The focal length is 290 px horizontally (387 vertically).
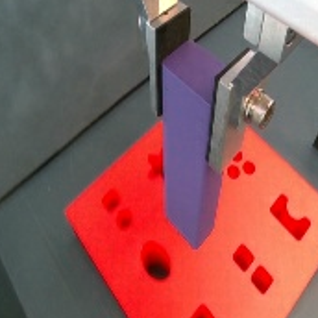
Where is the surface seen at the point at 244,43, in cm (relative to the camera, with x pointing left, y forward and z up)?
(-15.7, 52.8, 15.7)

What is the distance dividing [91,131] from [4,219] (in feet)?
0.493

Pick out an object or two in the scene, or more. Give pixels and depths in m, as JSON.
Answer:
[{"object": "red block", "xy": [268, 307], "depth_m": 0.273}]

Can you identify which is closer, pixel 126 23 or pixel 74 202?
pixel 74 202

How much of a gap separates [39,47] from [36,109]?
65 mm

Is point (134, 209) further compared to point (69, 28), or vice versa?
point (69, 28)

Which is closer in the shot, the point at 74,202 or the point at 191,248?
the point at 191,248

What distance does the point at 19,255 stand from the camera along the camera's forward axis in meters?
0.369

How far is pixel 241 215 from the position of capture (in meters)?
0.320

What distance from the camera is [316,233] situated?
0.304 meters

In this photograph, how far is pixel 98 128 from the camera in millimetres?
457

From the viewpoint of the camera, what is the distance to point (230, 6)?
55.7 centimetres

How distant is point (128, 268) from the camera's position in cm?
30.1

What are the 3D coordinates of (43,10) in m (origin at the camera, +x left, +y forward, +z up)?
(0.159, 0.417, 0.154)

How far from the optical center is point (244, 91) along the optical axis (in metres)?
0.112

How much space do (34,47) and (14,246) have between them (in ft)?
0.669

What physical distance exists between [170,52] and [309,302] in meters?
0.294

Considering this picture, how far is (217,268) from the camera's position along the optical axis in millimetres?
294
